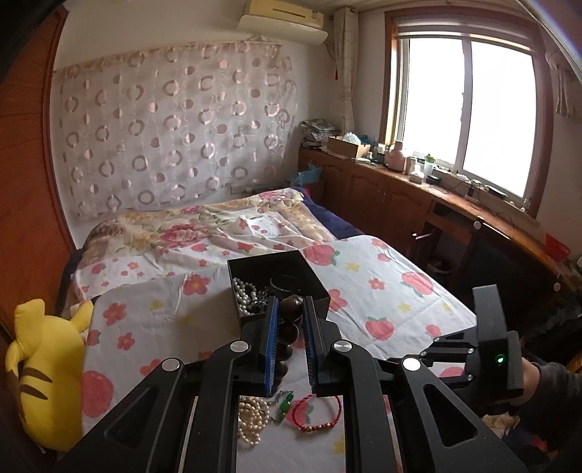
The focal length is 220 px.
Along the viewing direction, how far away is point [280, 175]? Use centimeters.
Approximately 226.2 centimeters.

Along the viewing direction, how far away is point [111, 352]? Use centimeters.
Approximately 23.1 centimeters.

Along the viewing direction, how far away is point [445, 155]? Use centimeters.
Approximately 142.3 centimeters.

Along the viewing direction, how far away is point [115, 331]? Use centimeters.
Approximately 26.6 centimeters.

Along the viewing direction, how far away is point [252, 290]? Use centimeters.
Approximately 37.9 centimeters.

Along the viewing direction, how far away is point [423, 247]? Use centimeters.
Approximately 110.5 centimeters.

